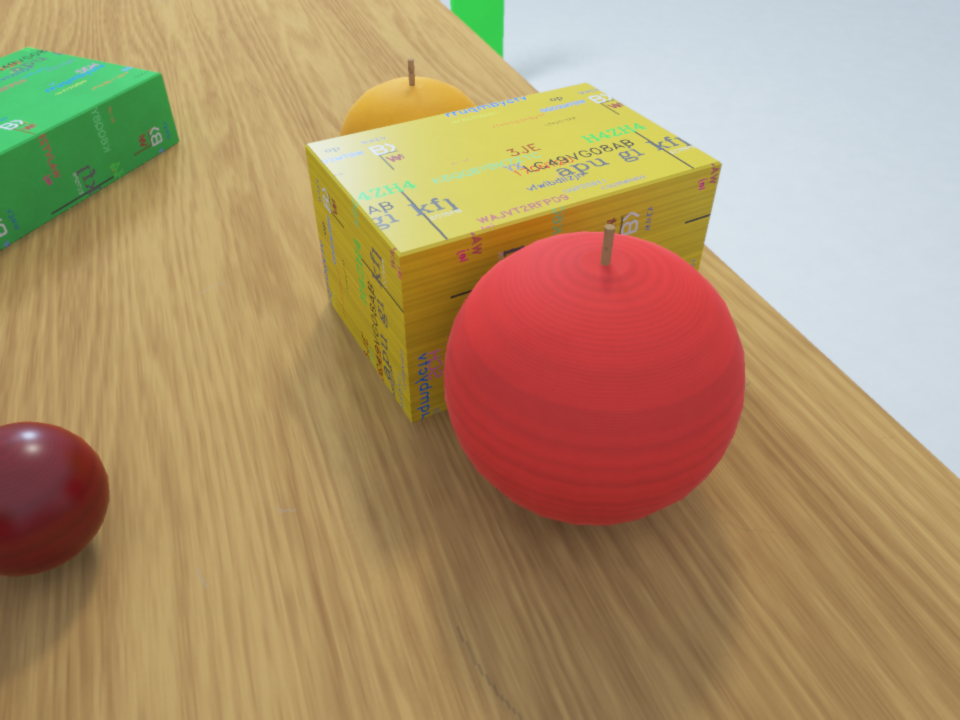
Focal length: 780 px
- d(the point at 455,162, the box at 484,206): 0.029 m
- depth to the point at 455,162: 0.252 m
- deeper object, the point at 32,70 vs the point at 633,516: The point at 32,70
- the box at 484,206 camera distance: 0.231 m
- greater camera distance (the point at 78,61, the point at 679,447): The point at 78,61
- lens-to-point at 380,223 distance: 0.223 m
